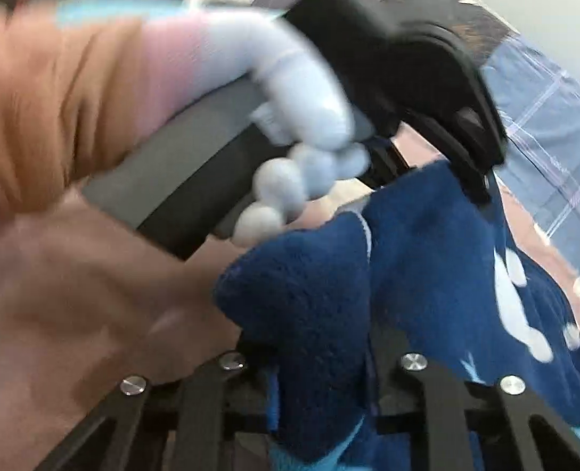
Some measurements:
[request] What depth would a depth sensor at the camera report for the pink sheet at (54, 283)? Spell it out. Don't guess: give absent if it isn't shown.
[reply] five inches
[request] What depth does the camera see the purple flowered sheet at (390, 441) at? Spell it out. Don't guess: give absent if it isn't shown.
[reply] absent
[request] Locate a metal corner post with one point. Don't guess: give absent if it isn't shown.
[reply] absent
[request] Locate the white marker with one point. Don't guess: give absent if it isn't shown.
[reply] absent
